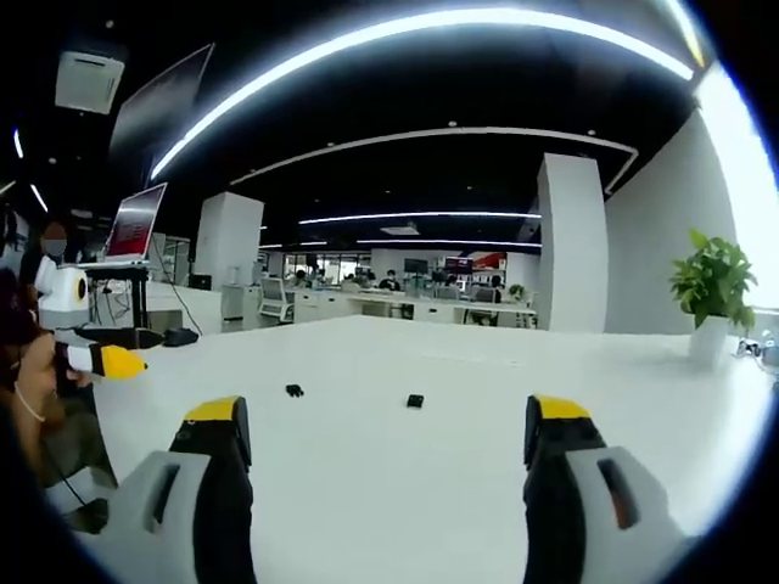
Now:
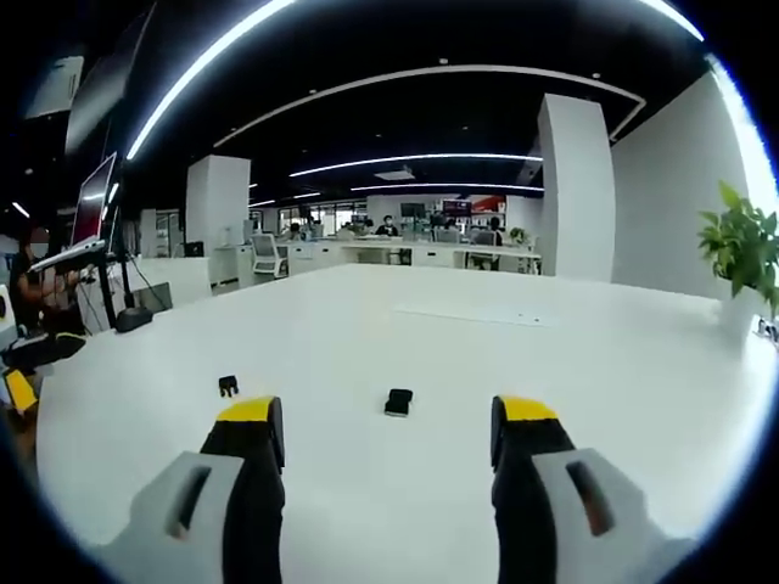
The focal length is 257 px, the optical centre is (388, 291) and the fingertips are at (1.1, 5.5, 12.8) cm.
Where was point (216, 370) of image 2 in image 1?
[274, 383]
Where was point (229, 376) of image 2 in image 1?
[293, 384]
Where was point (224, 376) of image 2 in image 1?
[289, 384]
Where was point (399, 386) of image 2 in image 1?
[415, 393]
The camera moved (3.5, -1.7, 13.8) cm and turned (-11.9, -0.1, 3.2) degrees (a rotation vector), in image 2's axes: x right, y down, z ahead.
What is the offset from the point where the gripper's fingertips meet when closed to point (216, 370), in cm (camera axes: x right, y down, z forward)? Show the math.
Same point in image 1: (274, 383)
Lens distortion: too large to triangulate
Estimated depth ≈ 23.6 cm
Right of the camera ≈ -19.8 cm
Down from the camera ≈ 9.1 cm
Offset = (right, down, depth) - fingertips = (-19.8, 9.1, 23.6) - (1.1, 5.5, 12.8) = (-20.9, 3.6, 10.8) cm
Would the fingertips close on that exact spot? no
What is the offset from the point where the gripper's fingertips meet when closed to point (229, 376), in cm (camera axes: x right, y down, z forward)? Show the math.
Same point in image 1: (293, 384)
Lens distortion: too large to triangulate
Estimated depth ≈ 21.5 cm
Right of the camera ≈ -16.2 cm
Down from the camera ≈ 8.7 cm
Offset = (right, down, depth) - fingertips = (-16.2, 8.7, 21.5) - (1.1, 5.5, 12.8) = (-17.3, 3.2, 8.7) cm
Would the fingertips close on that exact spot? no
